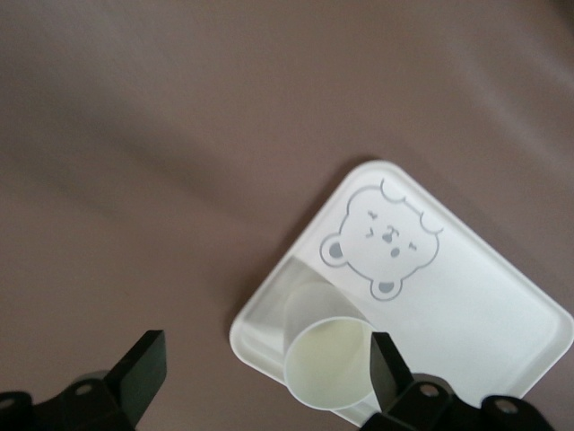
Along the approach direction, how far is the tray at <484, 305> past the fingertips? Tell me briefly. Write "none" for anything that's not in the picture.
7.0 inches more.
